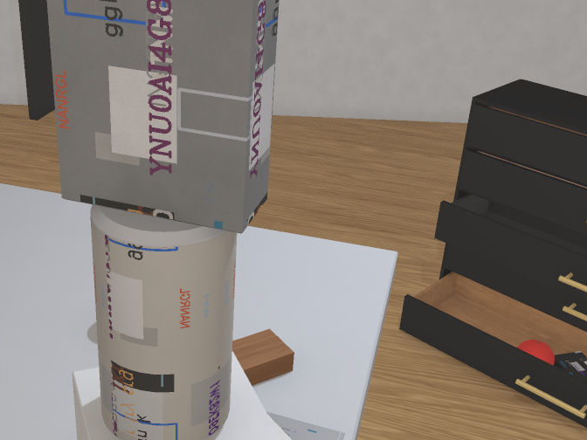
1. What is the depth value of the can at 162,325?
33.7 centimeters.
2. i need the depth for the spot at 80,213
82.4 centimeters.
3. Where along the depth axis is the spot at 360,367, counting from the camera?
62.3 centimeters.
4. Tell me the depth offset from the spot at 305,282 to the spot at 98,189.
-40.0 centimeters.
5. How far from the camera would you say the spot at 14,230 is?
78.0 centimeters.
